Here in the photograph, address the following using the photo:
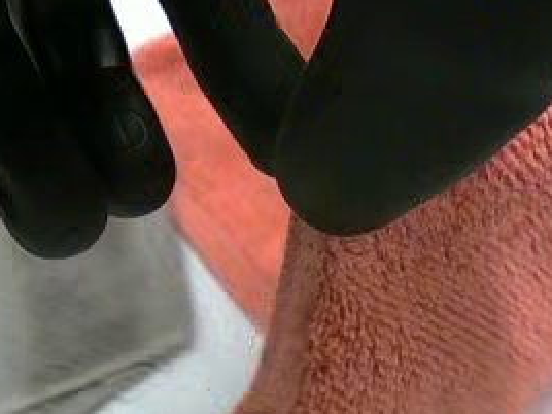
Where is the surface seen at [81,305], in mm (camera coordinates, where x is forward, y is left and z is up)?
(303, 75, -38)

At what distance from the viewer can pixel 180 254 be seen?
31.4cm

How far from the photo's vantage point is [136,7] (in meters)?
0.518

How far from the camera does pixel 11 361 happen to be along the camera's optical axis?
0.955 ft

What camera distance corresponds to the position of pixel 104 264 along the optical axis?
12.42 inches

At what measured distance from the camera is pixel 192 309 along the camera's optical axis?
0.954ft

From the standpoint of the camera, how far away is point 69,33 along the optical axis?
0.134 m

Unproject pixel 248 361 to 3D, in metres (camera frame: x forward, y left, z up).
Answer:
(0.266, 0.010, -0.051)

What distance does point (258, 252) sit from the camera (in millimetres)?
292

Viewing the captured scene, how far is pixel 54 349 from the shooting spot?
0.956 ft

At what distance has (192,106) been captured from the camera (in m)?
0.382
